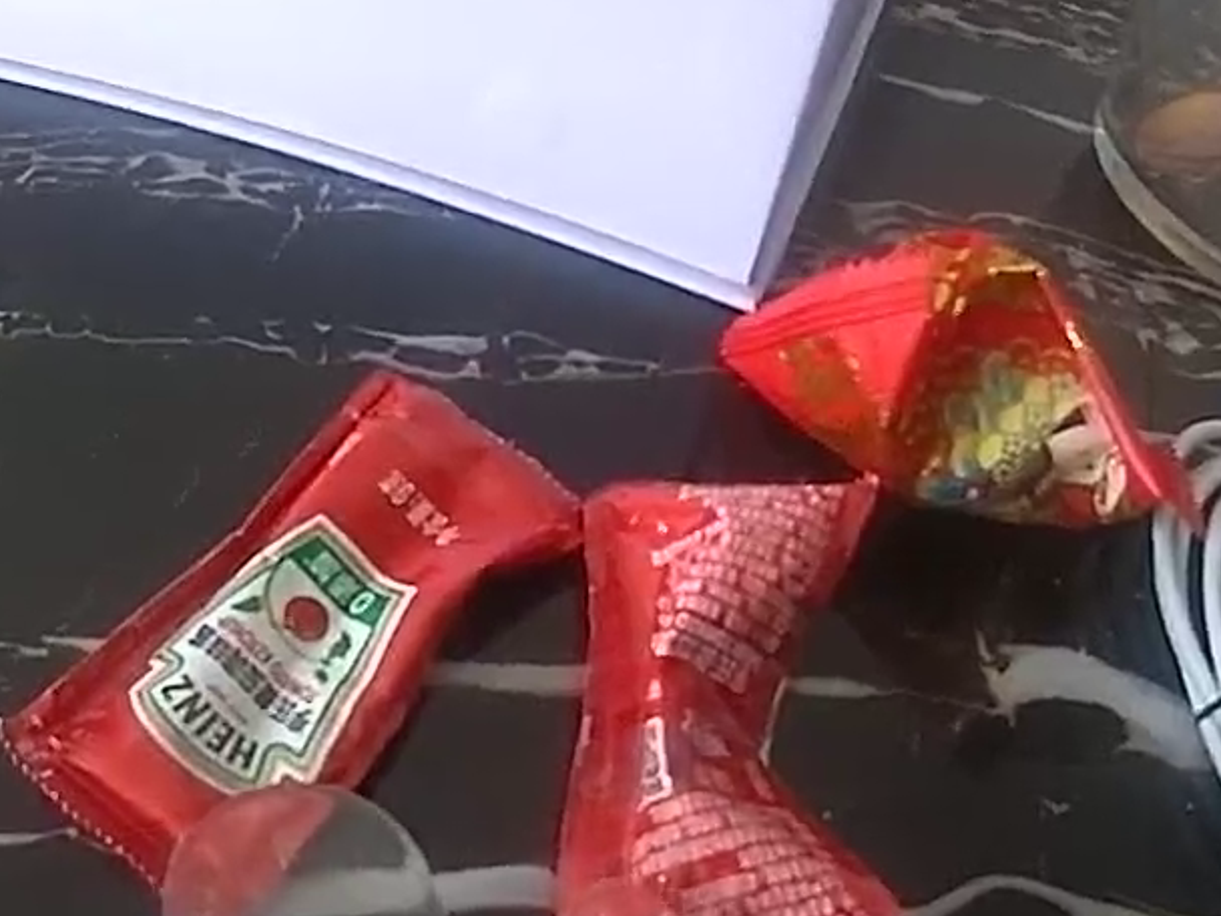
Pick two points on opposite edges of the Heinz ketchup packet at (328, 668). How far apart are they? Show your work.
Actual size ≈ 3.1 cm
Edges: (215, 549), (391, 734)
Size in the image = √((391 − 215)² + (734 − 549)²) = 255 px
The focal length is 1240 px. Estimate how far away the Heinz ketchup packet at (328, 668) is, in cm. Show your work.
Distance = focal length × actual size ÷ size in the image = 1240 × 3.1 ÷ 255 = 15.1 cm
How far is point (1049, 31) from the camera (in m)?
0.26
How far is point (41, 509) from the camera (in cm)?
15.9
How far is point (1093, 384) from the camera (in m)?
0.13
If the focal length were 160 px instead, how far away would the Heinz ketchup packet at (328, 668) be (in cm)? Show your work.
Distance = focal length × actual size ÷ size in the image = 160 × 3.1 ÷ 255 = 1.9 cm
